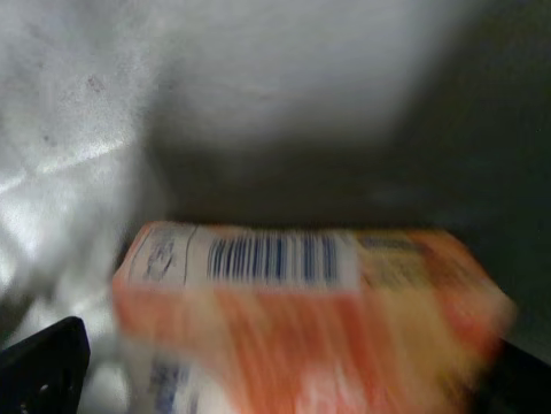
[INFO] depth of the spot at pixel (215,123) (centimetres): 9.5
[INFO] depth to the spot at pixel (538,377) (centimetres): 6.6
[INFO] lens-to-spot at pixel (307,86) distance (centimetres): 9.0
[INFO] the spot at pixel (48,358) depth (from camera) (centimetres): 8.2
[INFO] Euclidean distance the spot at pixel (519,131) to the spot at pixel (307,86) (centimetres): 5.2
